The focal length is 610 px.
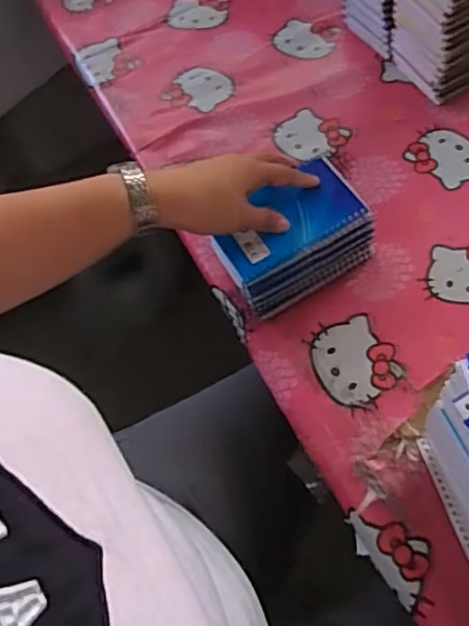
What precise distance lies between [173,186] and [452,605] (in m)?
0.374

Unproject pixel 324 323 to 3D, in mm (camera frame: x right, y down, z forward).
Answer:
(89, 7, 568)

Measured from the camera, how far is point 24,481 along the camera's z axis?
251 millimetres

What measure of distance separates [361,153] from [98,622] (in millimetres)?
534

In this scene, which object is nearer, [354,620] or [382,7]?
[354,620]

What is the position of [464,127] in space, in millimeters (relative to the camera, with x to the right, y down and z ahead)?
(260, -210, 633)

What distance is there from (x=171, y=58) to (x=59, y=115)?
0.395 metres

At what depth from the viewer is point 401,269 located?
0.577m

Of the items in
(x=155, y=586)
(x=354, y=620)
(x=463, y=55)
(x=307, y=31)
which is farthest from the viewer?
(x=307, y=31)

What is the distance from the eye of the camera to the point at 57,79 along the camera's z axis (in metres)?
1.068

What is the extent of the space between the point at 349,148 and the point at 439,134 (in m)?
0.103

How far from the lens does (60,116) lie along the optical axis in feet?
3.574

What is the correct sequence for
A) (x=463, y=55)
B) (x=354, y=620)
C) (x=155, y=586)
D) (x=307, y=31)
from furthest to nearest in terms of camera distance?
(x=307, y=31) → (x=463, y=55) → (x=354, y=620) → (x=155, y=586)

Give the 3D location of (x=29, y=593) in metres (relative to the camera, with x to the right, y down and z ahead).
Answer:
(-0.066, 0.092, 0.228)

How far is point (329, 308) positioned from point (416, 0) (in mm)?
330

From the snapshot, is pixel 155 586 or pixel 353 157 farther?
pixel 353 157

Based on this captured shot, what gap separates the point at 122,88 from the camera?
747mm

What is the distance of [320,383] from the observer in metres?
0.546

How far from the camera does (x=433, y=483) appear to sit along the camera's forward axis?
0.493 m

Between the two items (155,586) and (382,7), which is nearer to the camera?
(155,586)

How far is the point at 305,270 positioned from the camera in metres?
0.553

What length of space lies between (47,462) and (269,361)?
32.1 cm

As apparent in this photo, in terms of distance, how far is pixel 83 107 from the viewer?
1087 mm
